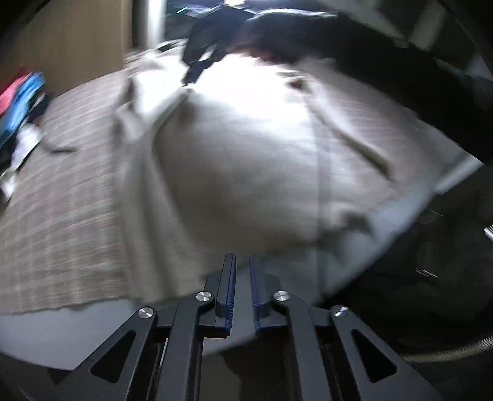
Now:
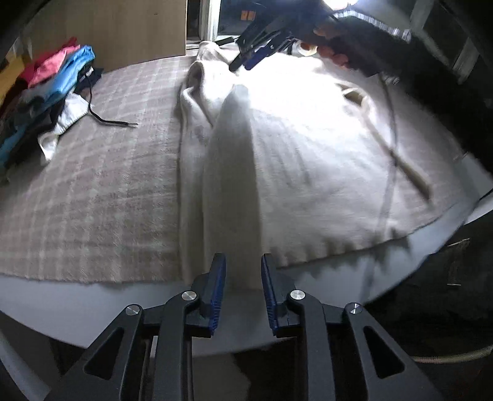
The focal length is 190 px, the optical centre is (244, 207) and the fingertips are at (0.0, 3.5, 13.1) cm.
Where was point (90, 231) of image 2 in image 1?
[50, 260]
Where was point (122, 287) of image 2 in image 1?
[84, 308]
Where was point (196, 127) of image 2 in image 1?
[131, 144]
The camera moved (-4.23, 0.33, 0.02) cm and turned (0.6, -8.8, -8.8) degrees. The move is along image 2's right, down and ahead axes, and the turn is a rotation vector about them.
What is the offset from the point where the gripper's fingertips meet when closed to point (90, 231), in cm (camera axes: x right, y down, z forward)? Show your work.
Match in image 1: (50, 260)
Lens distortion: too large to triangulate
Estimated depth ≈ 17.2 cm
Right of the camera ≈ -18.7 cm
Down from the camera ≈ 2.9 cm
Offset = (right, down, depth) - fingertips = (-18.7, 2.9, 17.2) - (0.0, 3.5, 13.1) = (-18.7, -0.6, 4.1) cm
Between the fingers? no
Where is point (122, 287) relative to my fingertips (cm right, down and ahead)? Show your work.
Match in image 1: (84, 308)
Lens distortion: too large to triangulate
Estimated depth ≈ 15.4 cm
Right of the camera ≈ -12.7 cm
Down from the camera ≈ 8.3 cm
Offset = (right, down, depth) - fingertips = (-12.7, 8.3, 15.4) - (0.0, 3.5, 13.1) = (-12.7, 4.8, 2.3) cm
Between the fingers? no
